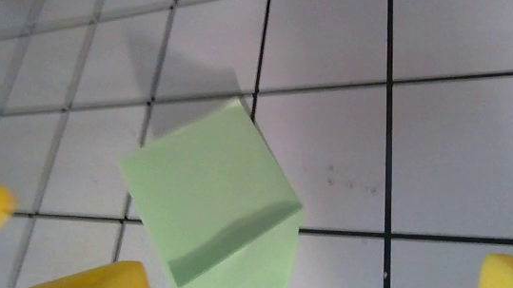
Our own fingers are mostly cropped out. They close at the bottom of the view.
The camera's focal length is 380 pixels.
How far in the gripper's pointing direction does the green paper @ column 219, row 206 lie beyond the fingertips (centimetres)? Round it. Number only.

15

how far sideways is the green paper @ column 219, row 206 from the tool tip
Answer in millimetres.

left: 61

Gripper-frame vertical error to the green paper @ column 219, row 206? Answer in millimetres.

down: 88

